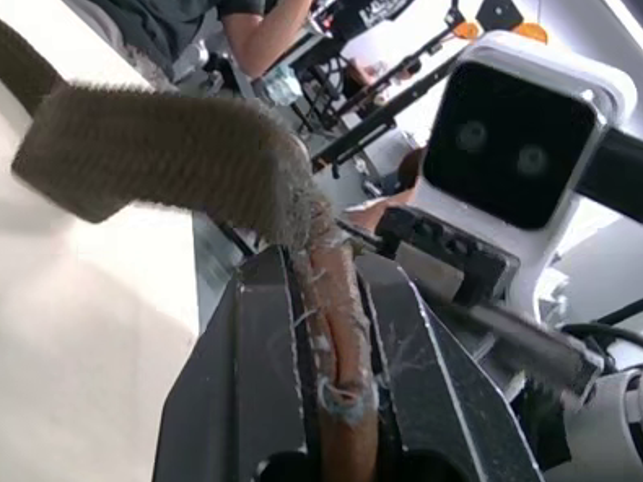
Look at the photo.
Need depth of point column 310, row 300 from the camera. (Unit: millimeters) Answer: 72 mm
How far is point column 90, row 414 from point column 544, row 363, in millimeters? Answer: 197 mm
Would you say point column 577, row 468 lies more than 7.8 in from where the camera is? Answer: yep
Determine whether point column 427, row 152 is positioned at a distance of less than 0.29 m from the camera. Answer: yep
